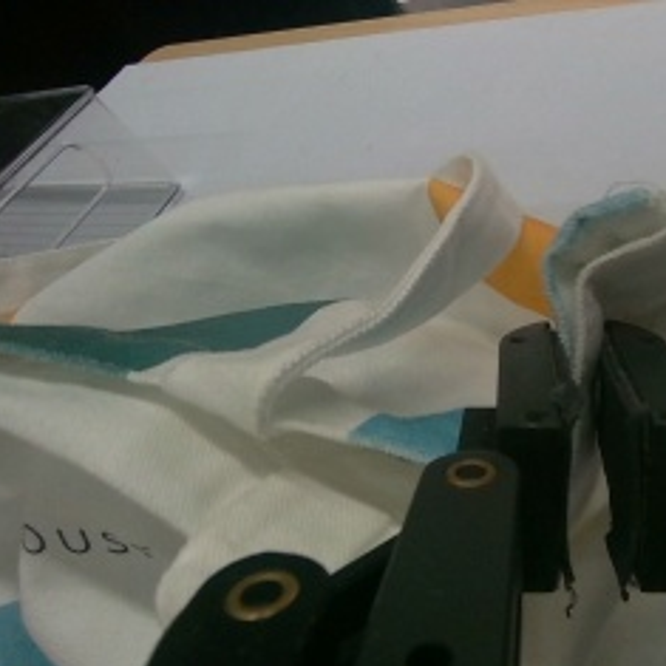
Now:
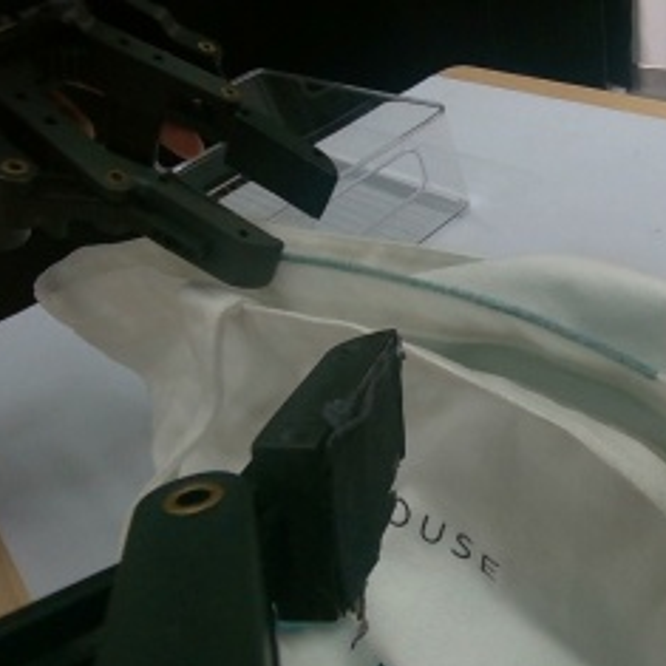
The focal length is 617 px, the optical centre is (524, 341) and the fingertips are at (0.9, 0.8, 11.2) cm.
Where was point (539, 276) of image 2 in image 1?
[189, 226]
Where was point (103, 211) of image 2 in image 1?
out of view
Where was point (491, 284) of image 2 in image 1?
[118, 264]
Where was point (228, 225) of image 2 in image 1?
out of view
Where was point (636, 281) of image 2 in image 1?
[287, 196]
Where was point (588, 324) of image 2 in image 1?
[255, 258]
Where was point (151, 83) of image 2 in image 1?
out of view
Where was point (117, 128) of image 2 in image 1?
out of view
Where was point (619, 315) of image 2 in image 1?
[280, 236]
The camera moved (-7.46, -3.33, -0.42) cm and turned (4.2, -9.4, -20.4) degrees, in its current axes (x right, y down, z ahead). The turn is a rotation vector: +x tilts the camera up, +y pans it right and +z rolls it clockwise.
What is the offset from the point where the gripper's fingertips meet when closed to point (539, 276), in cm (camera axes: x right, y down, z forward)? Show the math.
Match in image 1: (189, 226)
Lens distortion: small
Corrected for the turn = (189, 226) rotated by (-4.2, 9.4, 20.4) degrees = (360, 194)
Disparity in x = 360 − 539 = -179 px
Pixels from centre = 360 − 524 = -164 px
Depth = (focal length × move right − pixels from centre × move ahead) / disparity = (617 × (-7.46) − (-164) × (-0.42)) / (-179) = (-4602.82 − 68.88) / (-179) = -4671.7 / (-179) = 26.1 cm
Right of the camera = (x − centre x) × depth / focal length = (539 − 524) × 26.1 / 617 = 0.6 cm
Down from the camera = (y − centre y) × depth / focal length = (276 − 341) × 26.1 / 617 = -2.7 cm
Offset = (right, down, depth) − fingertips = (0.6, -2.7, 26.1) − (0.9, 0.8, 11.2) = (-0.3, -3.5, 14.9) cm
Between the fingers? no
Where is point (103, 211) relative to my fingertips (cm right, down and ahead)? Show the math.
Match in image 1: out of view, so can't triangulate
Estimated depth ≈ 19.3 cm
Right of the camera = (x − centre x) × depth / focal length = (103 − 524) × 19.3 / 617 = -13.2 cm
Down from the camera = (y − centre y) × depth / focal length = (211 − 341) × 19.3 / 617 = -4.1 cm
Offset = (right, down, depth) − fingertips = (-13.2, -4.1, 19.3) − (0.9, 0.8, 11.2) = (-14.1, -4.9, 8.1) cm
Between the fingers? no
